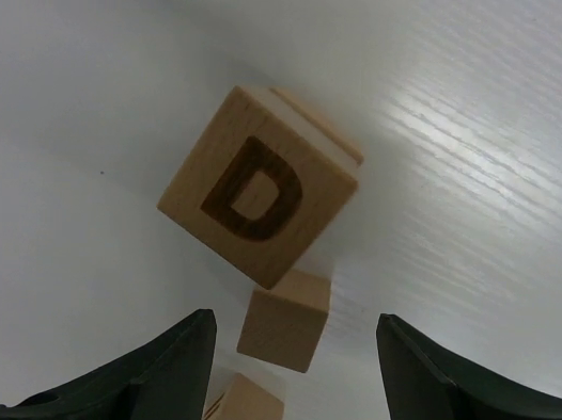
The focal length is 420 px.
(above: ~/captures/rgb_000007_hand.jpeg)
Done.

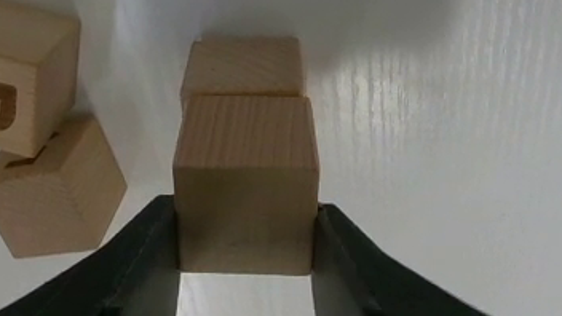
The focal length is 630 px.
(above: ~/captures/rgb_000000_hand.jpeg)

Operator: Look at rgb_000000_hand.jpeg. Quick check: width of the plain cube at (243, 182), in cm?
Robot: Roughly 2.9 cm.
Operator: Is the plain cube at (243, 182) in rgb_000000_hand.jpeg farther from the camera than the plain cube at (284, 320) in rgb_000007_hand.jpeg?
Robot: No.
